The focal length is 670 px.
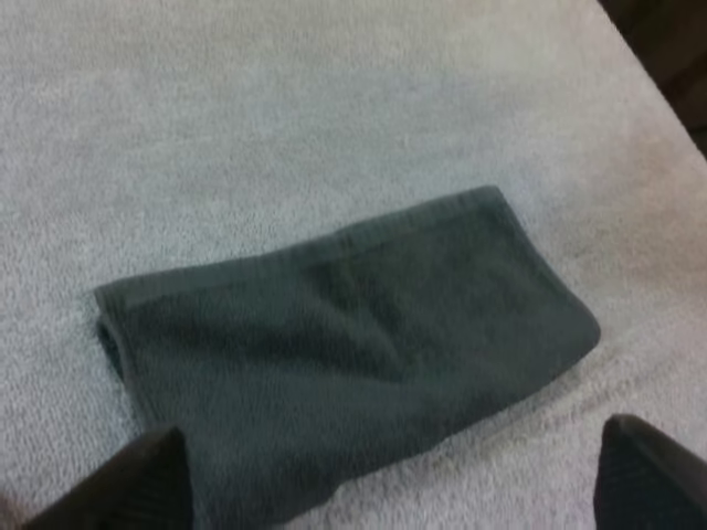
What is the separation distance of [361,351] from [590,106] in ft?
1.045

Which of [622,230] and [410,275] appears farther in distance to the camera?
[622,230]

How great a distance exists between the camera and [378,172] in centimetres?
42.8

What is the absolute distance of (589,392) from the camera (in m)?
0.427

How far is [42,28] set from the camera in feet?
1.208

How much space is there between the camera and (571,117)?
537mm

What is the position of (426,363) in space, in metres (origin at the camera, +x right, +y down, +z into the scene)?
(0.034, 0.050, 0.383)

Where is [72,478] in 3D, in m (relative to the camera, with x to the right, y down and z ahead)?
(-0.124, 0.085, 0.285)

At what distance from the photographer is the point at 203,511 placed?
0.300 metres

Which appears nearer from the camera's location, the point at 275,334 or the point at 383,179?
the point at 275,334

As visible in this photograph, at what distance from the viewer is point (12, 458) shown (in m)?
0.279

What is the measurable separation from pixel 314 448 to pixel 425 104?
0.257 metres

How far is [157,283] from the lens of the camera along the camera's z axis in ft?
1.106

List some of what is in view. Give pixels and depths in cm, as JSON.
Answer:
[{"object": "folded towel", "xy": [354, 353], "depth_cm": 36.6}]

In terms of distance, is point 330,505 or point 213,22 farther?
point 213,22

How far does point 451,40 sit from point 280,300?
267 millimetres

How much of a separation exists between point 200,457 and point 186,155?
0.166 m

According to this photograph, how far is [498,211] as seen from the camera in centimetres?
45.8
